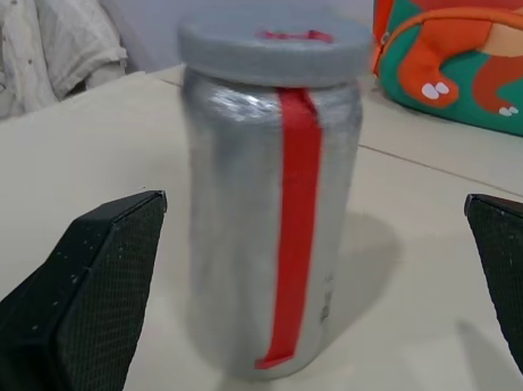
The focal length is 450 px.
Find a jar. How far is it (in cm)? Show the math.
Location: (273, 205)
Endpoints: (191, 190), (348, 190)
Span in pixels = 348 − 191 = 157 px
Physical span ≈ 4.4 cm
Distance = focal length × physical span / span in pixels = 450 × 4.4 / 157 = 12.6 cm
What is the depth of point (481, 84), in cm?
34.1
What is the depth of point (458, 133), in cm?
34.2
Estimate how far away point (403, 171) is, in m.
0.28
